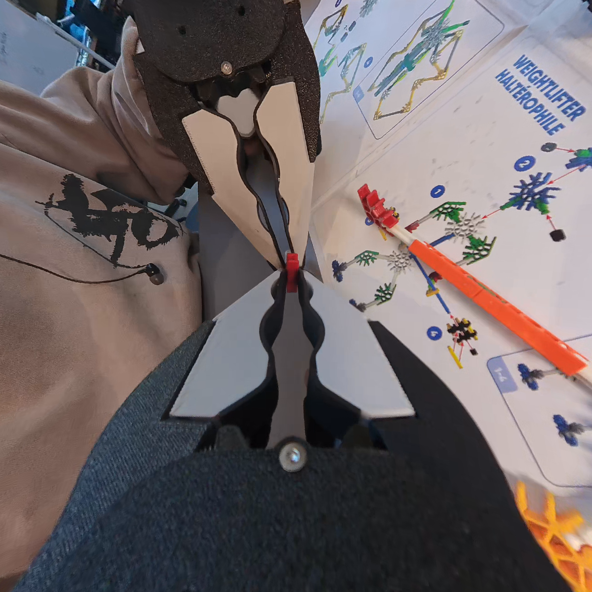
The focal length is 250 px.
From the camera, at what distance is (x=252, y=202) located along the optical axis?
0.491ft

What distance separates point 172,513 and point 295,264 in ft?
0.381

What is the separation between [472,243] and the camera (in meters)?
0.116

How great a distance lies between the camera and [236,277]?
253 mm

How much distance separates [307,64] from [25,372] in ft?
0.840

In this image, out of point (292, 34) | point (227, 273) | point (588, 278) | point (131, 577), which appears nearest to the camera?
point (131, 577)

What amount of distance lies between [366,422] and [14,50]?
338.6cm

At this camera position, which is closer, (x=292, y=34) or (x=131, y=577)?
(x=131, y=577)

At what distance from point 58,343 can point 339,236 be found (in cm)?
21.8

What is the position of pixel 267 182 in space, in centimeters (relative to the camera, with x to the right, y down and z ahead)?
(-2.7, -11.0, 24.0)

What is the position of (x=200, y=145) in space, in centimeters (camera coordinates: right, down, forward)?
(-5.4, -8.4, 13.9)

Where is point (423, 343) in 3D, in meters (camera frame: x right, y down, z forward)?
(0.063, 0.024, 0.124)

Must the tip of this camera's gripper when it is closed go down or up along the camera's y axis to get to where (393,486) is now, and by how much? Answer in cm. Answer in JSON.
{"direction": "down", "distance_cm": 5.1}

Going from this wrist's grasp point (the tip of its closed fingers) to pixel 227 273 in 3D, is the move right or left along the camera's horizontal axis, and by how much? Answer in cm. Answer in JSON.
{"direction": "left", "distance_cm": 7.3}

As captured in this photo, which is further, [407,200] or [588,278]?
[407,200]

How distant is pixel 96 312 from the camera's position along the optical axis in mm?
208

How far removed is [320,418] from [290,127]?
146 millimetres

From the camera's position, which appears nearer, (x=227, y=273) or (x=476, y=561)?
(x=476, y=561)

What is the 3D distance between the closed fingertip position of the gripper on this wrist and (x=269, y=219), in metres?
0.094

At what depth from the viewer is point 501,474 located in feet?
0.173

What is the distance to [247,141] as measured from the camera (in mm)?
189

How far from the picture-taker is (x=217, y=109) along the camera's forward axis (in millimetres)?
149

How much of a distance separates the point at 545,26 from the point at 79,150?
1.280 feet

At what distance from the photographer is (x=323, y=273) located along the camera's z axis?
0.176 meters

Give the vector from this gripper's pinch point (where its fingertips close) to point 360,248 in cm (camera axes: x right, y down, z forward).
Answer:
(4.1, -1.6, 0.5)

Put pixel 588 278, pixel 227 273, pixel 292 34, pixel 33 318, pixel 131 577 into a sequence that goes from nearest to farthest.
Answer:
pixel 131 577, pixel 588 278, pixel 292 34, pixel 33 318, pixel 227 273

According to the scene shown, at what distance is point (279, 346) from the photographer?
0.637 ft
